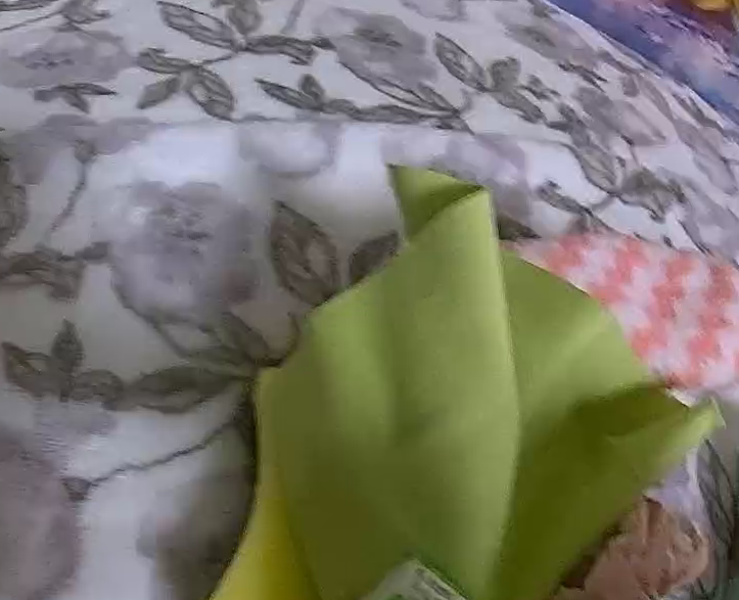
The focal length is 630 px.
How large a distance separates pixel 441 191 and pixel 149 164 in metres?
0.135

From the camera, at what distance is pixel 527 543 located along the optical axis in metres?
0.151

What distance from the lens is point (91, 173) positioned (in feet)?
0.776

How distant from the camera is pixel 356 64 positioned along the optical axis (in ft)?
1.044

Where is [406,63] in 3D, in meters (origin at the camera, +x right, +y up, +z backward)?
(0.024, 0.131, -0.330)

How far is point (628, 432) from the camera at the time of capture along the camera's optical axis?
0.171 metres

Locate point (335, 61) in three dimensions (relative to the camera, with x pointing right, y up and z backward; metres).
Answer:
(-0.012, 0.127, -0.315)

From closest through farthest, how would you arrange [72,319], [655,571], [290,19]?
[655,571]
[72,319]
[290,19]

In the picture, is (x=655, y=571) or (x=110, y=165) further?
(x=110, y=165)

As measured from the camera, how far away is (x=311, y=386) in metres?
0.165

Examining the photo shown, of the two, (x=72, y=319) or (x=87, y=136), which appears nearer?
(x=72, y=319)

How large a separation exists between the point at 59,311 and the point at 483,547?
16.3 centimetres

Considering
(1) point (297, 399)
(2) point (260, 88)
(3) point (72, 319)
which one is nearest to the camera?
(1) point (297, 399)

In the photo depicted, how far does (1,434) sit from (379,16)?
303 mm

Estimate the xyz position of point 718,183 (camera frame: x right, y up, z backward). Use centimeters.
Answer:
(23.4, 9.2, -37.2)

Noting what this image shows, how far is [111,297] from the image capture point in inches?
8.42

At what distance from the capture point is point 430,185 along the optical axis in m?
0.165

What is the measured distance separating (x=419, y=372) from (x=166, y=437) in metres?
0.092

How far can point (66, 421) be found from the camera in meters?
0.187

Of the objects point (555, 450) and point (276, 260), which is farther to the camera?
point (276, 260)

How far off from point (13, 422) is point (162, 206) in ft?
0.336

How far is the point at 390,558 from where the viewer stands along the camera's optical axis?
0.147 metres

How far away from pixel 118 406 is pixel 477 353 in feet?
0.394
